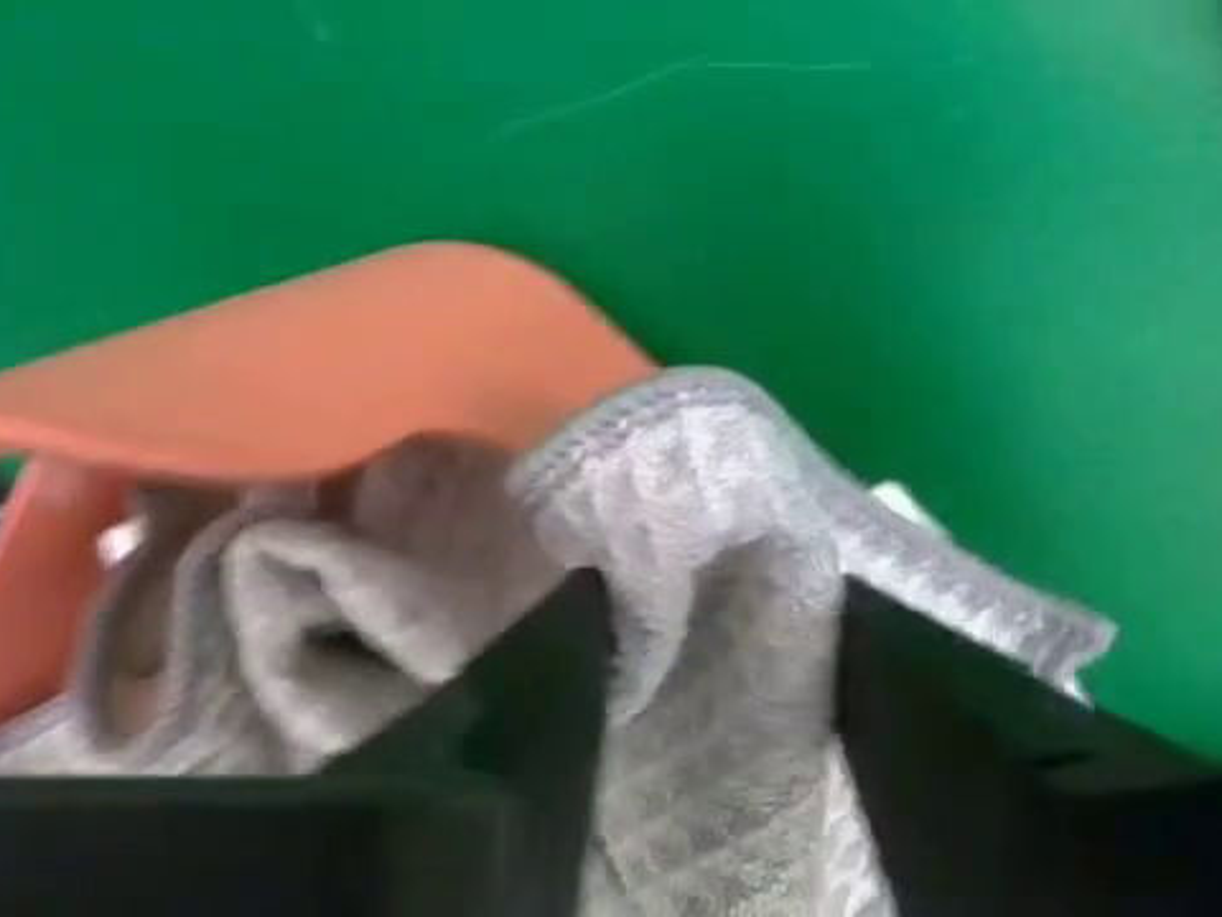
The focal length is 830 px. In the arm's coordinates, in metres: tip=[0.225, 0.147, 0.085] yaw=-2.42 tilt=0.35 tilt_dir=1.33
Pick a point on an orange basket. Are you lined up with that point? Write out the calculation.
Orange basket: at (271, 357)
Going straight down, the gripper lands at: (716, 604)
Offset right in the picture ≈ -0.062 m
Offset up in the picture ≈ 0.028 m
Picture right, in the arm's axes = (cos(yaw), sin(yaw)) = (cos(-2.42), sin(-2.42)) = (-0.751, -0.661)
Picture up, in the arm's axes = (-sin(yaw), cos(yaw)) = (0.661, -0.751)
Move = offset right × picture right + offset up × picture up = -0.062 × (-0.751, -0.661) + 0.028 × (0.661, -0.751) = (0.065, 0.020) m
Target = tip + move = (0.225, 0.147) + (0.065, 0.020) = (0.290, 0.167) m
Distance to move = √(0.065² + 0.020²) = 0.068 m
Lined up (within 0.02 m)? 0.068 ≥ 0.02, so no
